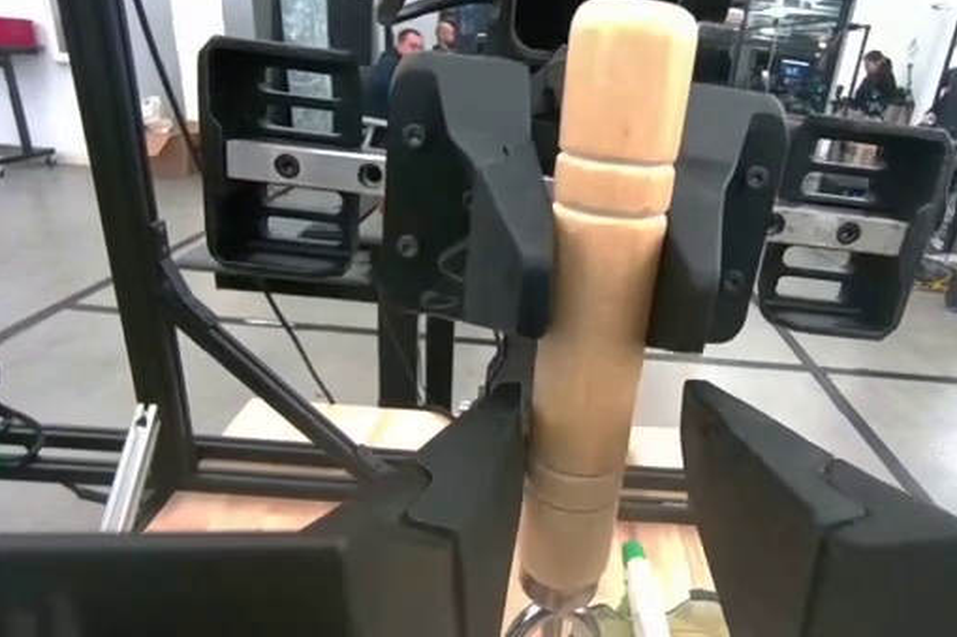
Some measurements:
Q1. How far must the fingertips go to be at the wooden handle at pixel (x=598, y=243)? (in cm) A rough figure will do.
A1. 4 cm

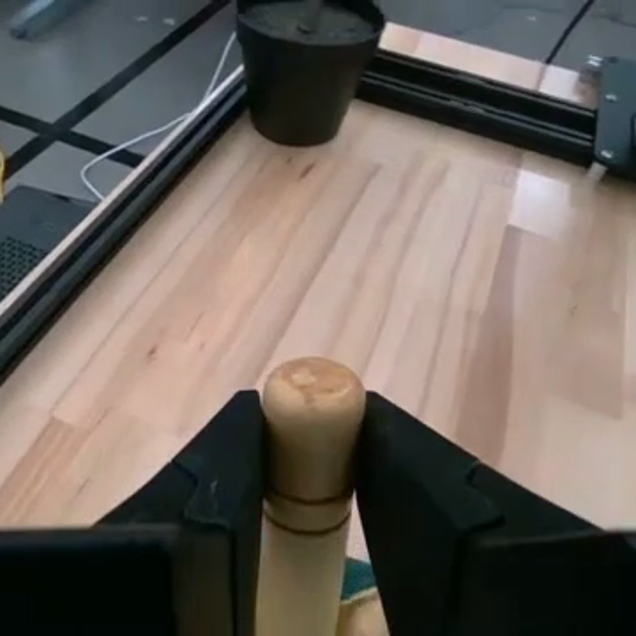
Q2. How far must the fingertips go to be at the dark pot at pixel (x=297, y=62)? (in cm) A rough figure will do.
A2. 38 cm

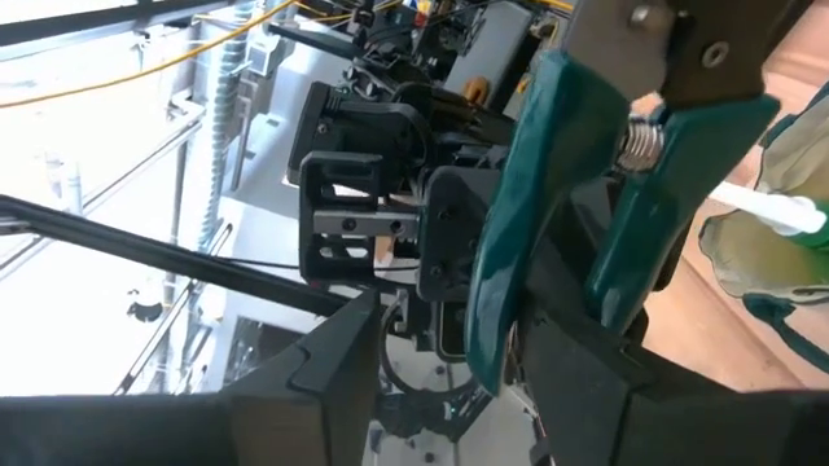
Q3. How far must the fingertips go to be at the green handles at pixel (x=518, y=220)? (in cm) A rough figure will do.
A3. 3 cm

